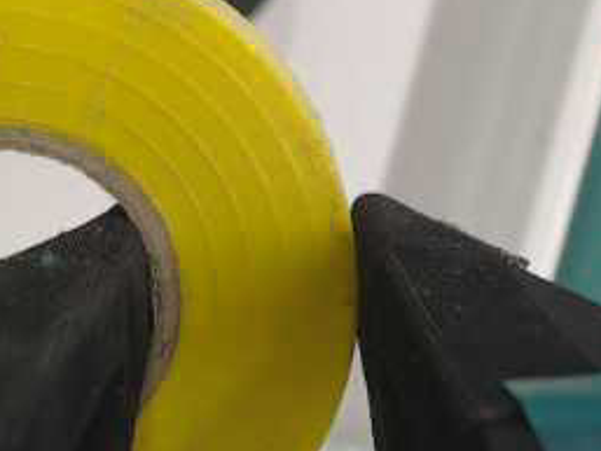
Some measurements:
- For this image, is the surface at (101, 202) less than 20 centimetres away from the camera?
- no
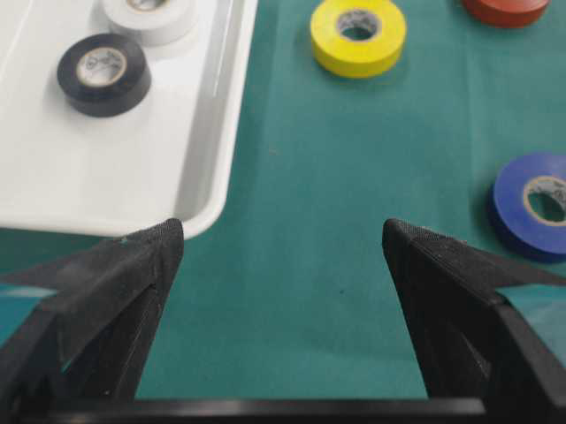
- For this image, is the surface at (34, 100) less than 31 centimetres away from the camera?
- no
